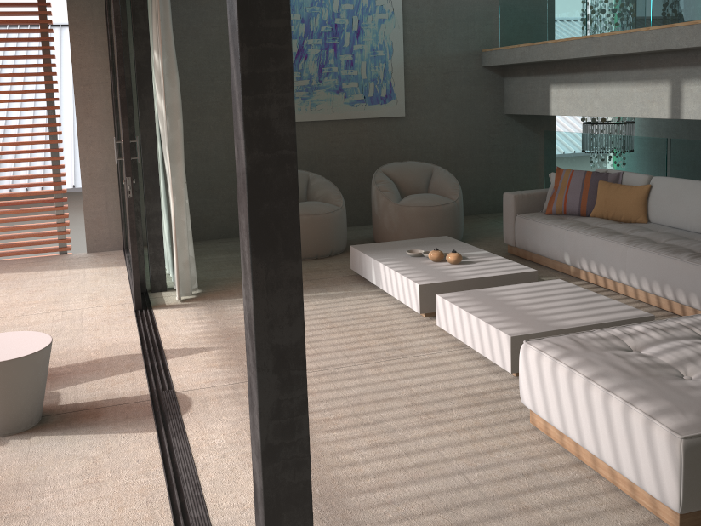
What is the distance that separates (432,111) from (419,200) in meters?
1.86

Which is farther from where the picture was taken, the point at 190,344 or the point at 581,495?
the point at 190,344

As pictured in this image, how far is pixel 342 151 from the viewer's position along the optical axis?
27.6 ft

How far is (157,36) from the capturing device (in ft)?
18.2

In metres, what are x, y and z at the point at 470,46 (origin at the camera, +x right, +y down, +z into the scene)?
(1.41, -2.54, 8.66)

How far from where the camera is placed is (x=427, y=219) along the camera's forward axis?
7184mm

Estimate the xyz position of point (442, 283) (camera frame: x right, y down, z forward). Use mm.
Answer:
(617, 130, 5086)

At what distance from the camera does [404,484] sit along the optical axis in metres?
3.05

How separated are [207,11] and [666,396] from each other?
6.31 meters

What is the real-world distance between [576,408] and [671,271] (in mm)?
2273

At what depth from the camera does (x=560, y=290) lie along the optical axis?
15.7 ft

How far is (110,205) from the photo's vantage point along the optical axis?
7.73 m

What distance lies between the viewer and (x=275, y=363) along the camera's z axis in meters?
1.79

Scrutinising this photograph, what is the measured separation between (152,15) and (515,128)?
4.97 metres

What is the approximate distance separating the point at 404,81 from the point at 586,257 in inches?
141

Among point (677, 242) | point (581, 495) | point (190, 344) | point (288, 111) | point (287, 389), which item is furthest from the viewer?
point (677, 242)

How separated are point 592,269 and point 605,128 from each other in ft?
12.3

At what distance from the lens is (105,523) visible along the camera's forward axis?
2.88 metres

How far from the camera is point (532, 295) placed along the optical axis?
469 cm

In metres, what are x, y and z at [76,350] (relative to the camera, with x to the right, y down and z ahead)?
(-1.73, 0.55, 4.80)

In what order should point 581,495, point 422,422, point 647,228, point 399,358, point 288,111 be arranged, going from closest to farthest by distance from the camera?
1. point 288,111
2. point 581,495
3. point 422,422
4. point 399,358
5. point 647,228

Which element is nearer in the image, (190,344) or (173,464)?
(173,464)

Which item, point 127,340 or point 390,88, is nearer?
point 127,340
